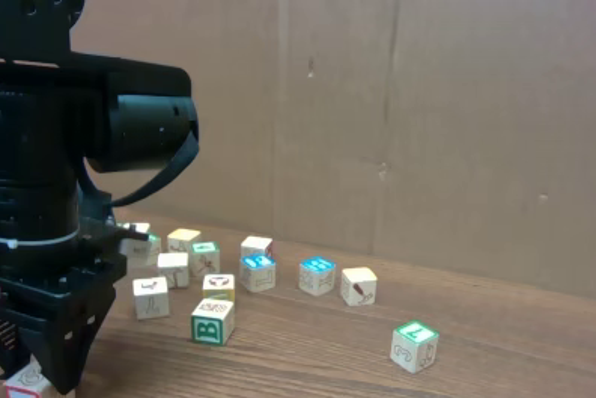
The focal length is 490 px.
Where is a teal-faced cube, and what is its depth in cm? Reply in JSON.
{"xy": [318, 269], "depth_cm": 53.3}
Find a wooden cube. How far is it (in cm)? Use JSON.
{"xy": [151, 288], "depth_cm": 47.2}
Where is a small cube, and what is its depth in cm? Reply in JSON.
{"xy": [414, 338], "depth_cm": 41.8}
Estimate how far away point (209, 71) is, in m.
0.64
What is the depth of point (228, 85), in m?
0.64
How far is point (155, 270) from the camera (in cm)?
57.3
